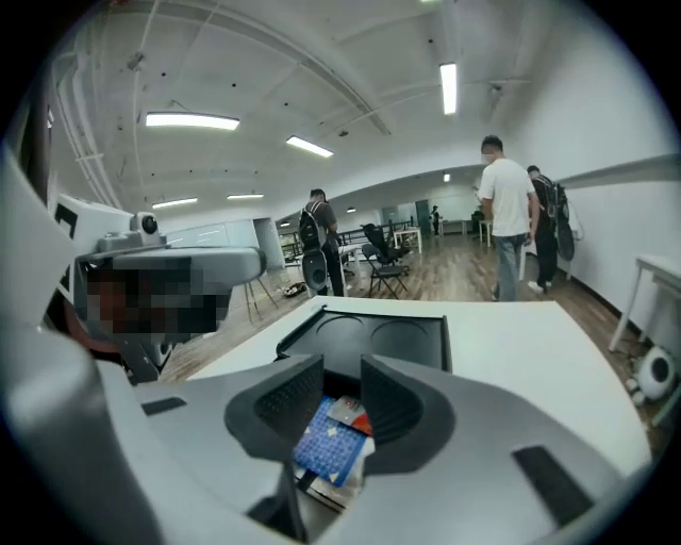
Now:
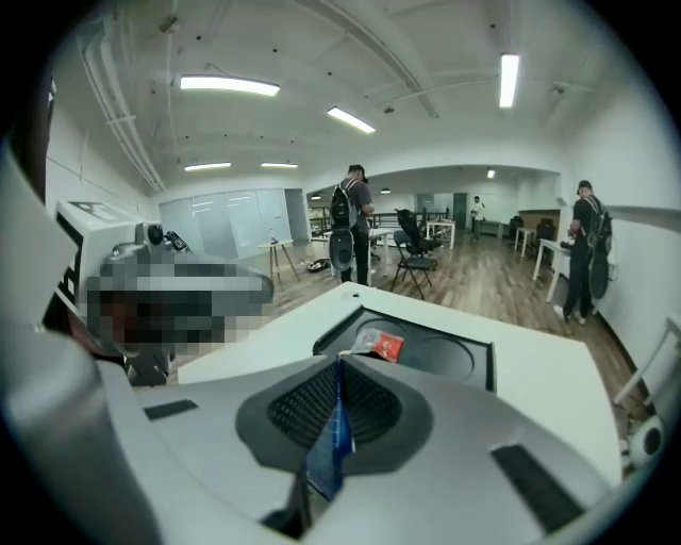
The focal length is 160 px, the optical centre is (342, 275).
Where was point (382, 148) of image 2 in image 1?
[341, 170]
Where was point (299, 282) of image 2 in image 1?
[277, 309]
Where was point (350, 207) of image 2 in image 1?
[318, 227]
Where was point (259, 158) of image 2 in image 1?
[224, 191]
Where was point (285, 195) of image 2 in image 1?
[254, 225]
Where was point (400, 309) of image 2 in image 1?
[366, 310]
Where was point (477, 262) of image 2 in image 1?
[446, 260]
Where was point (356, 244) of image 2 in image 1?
[329, 262]
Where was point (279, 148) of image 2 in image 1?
[244, 180]
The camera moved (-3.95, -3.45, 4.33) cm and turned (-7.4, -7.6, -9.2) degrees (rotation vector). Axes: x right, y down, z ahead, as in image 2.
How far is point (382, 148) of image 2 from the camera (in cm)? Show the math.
In image 1: (341, 170)
Lens distortion: too large to triangulate
Depth by eye: about 359.9 cm
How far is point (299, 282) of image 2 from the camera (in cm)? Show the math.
In image 1: (277, 309)
Lens distortion: small
Corrected for the turn = (277, 309) rotated by (7.4, 7.6, 9.2) degrees = (299, 278)
Shift in y = 278 - 282 = -4 px, too small to triangulate
Depth by eye: about 270.1 cm
